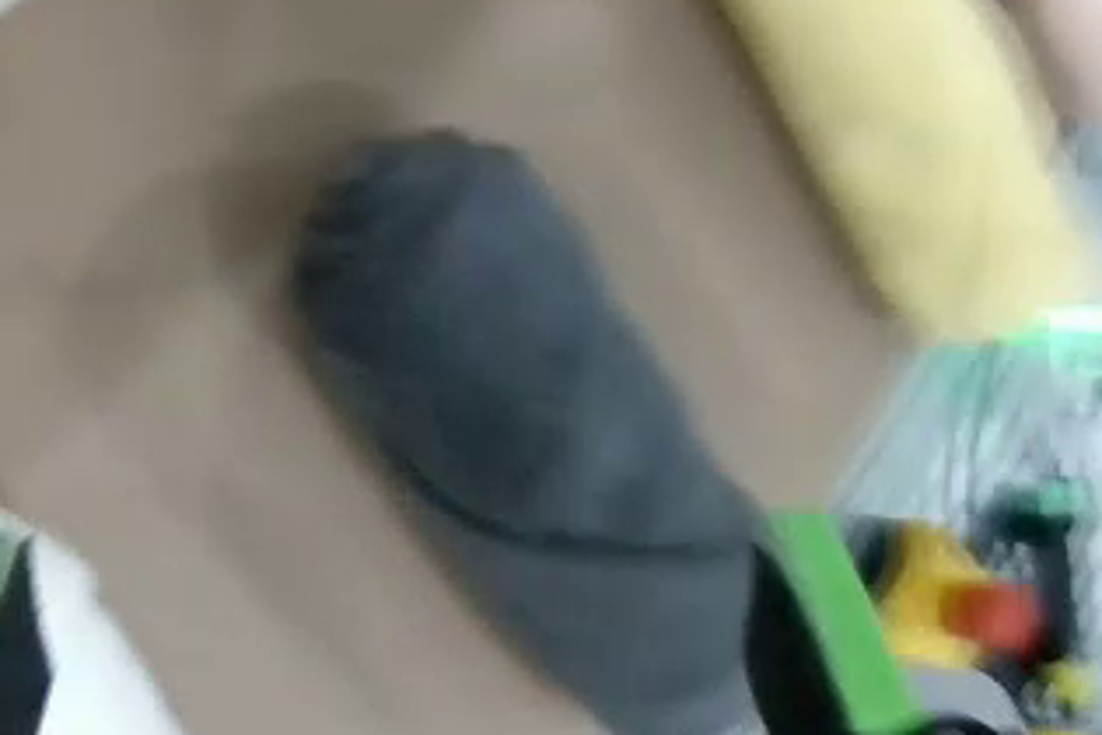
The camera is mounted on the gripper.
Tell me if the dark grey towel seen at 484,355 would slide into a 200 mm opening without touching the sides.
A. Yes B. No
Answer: A
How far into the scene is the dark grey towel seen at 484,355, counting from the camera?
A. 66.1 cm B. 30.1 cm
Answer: B
